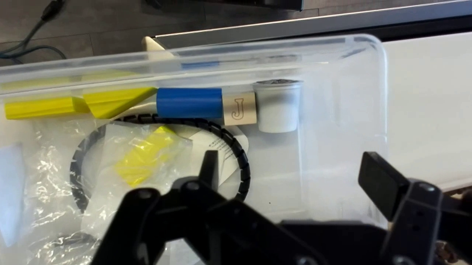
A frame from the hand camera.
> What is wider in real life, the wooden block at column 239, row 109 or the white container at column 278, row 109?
white container
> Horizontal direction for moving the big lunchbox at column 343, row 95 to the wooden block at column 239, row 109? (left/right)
left
